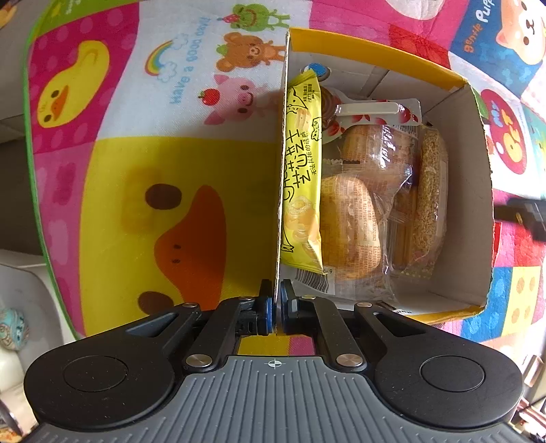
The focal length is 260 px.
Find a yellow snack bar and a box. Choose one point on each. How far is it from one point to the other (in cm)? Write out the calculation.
Yellow snack bar: at (300, 239), depth ≈ 15.0 cm
Box: at (364, 68), depth ≈ 16.4 cm
Difference in the image plane ≈ 14.1 cm
Depth difference = 16.4 − 15.0 = 1.4 cm
Straight-line distance = √(difference in the image plane² + depth difference²) = √(14.1² + 1.4²) = 14.2 cm
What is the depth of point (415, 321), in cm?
7.6
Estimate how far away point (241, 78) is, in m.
0.211
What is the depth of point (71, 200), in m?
0.194
